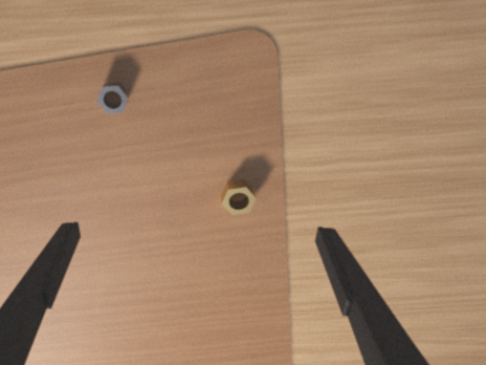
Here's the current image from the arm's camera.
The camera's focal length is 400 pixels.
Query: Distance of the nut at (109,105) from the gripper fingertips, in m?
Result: The distance from the fingertips to the nut at (109,105) is 0.079 m.
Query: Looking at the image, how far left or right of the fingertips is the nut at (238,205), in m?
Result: I need to move sideways to line up with the nut at (238,205), and the move is 0.022 m to the right.
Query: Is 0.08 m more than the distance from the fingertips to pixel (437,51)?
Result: no
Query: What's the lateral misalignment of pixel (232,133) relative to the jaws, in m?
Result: Centering the tool tip on pixel (232,133) calls for a sideways translation of 0.017 m to the right.
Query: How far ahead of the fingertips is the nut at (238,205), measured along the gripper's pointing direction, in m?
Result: The remaining forward travel before the fingers are even with the nut at (238,205) is 0.062 m.
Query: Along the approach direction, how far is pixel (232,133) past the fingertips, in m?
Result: The along-axis distance from the fingertips to pixel (232,133) works out to 0.066 m.
